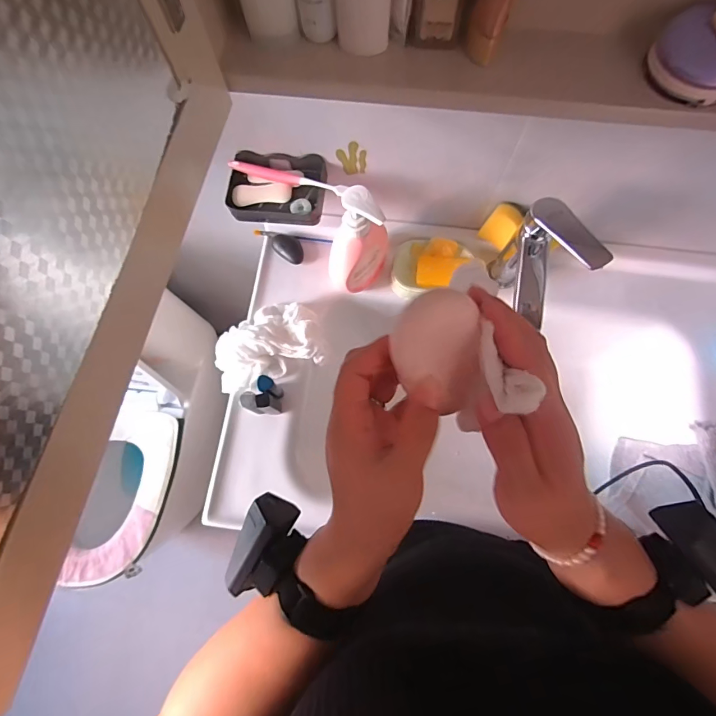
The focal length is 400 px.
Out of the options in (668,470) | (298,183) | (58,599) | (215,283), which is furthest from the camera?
(58,599)

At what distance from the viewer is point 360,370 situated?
0.247 metres

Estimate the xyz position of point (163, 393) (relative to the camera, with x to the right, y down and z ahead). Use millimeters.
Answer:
(-511, 90, 1059)

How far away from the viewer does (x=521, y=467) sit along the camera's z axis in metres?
0.230

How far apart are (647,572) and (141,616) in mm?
1680

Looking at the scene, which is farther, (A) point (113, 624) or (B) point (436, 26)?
(A) point (113, 624)

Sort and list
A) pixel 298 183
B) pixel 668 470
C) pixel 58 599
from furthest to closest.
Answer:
pixel 58 599
pixel 668 470
pixel 298 183

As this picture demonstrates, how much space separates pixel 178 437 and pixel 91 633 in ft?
2.883

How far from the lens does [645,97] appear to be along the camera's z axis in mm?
358

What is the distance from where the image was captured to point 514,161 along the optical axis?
515 millimetres

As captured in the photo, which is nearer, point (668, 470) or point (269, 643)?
point (269, 643)

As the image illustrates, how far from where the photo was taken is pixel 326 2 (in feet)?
1.032

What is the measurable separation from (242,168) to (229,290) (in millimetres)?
600

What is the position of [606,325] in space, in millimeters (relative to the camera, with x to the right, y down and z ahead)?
(424, -57, 691)

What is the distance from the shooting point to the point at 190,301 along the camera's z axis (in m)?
1.090

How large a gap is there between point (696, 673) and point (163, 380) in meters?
1.012

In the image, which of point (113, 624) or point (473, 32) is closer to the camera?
point (473, 32)

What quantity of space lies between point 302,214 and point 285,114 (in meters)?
0.587

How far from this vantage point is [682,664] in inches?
10.01

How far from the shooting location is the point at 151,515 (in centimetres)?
99.6

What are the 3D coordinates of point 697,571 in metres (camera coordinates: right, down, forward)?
(0.218, 0.136, 0.264)

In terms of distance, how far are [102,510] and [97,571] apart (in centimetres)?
17.5

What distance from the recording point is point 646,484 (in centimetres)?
63.3
